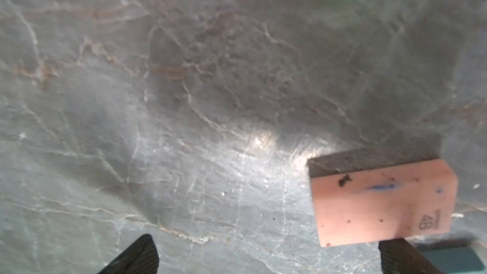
length the pink eraser at (394, 201) please
Answer in cm.

4.7 cm

